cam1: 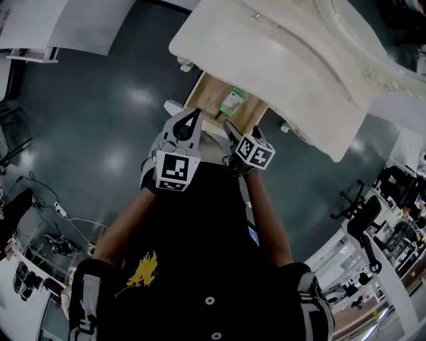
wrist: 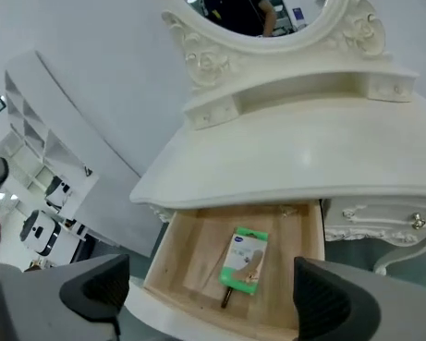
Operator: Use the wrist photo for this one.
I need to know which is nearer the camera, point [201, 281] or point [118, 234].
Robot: point [201, 281]
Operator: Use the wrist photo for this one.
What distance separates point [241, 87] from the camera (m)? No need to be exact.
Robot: 0.37 meters
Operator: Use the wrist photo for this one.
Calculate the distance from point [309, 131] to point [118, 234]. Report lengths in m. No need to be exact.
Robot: 1.49 meters
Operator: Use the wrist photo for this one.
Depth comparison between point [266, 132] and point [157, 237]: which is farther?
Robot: point [157, 237]
